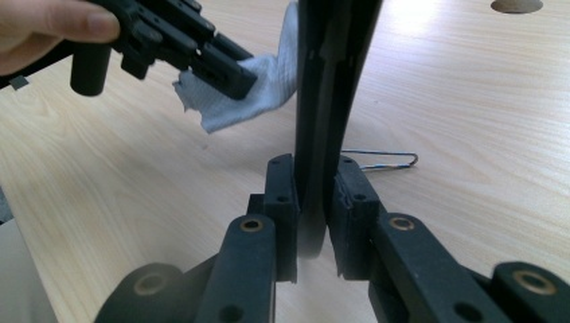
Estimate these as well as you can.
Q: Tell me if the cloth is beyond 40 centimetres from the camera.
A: no
